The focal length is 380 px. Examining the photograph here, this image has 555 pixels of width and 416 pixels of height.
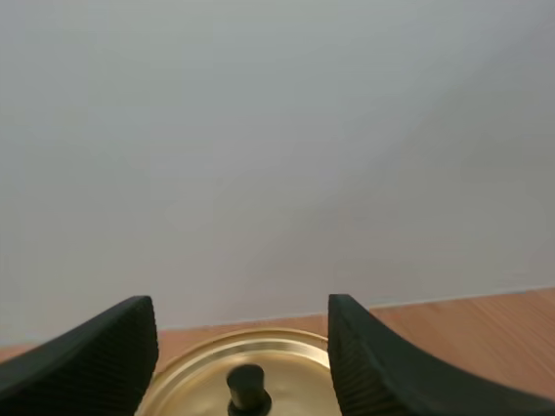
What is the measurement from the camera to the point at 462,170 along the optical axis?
1.368 feet

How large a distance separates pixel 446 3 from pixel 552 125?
0.586ft

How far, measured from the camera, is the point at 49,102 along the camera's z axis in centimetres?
37.6

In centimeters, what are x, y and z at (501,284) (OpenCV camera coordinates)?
(27.5, 9.4, 45.8)

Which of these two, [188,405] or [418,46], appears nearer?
[188,405]

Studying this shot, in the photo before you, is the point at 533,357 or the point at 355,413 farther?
the point at 533,357

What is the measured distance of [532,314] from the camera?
0.414 m

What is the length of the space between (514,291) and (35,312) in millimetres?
579

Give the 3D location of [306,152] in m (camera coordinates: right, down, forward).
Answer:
(0.030, -0.058, 0.403)

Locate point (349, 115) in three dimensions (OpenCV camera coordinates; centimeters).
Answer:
(7.4, -9.6, 39.4)

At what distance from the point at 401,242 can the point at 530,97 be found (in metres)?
0.206

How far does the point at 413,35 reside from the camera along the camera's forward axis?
376 millimetres

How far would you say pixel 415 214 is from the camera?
1.405ft

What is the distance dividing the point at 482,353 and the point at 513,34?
320 millimetres

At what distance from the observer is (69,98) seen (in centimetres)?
37.5

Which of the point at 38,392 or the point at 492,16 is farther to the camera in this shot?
the point at 492,16

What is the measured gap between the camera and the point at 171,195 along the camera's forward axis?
0.410 m

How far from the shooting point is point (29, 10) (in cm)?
35.1

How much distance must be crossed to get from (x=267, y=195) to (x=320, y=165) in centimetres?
6.6

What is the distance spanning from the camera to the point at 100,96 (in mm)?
376

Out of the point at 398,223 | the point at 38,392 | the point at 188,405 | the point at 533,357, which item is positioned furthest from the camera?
the point at 398,223

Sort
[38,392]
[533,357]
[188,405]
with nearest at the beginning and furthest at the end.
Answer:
[38,392] → [188,405] → [533,357]

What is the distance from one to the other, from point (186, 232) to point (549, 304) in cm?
42.4
